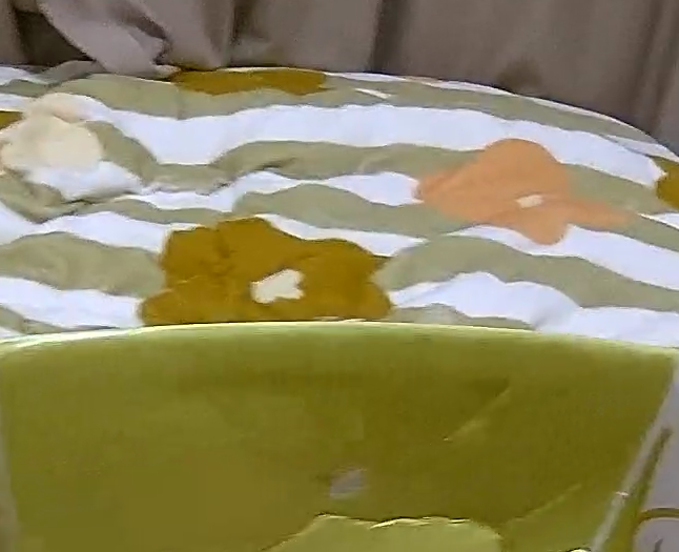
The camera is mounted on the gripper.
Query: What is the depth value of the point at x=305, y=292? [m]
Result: Along the camera's viewing axis, the point at x=305, y=292 is 0.75 m out.
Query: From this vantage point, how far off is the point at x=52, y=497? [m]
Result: In camera coordinates, the point at x=52, y=497 has a depth of 0.22 m.
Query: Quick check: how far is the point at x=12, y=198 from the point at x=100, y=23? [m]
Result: The point at x=12, y=198 and the point at x=100, y=23 sit about 0.40 m from each other.
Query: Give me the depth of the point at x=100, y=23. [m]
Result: The camera sees the point at x=100, y=23 at a depth of 1.07 m.
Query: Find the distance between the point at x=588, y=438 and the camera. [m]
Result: The camera depth at the point at x=588, y=438 is 0.27 m.
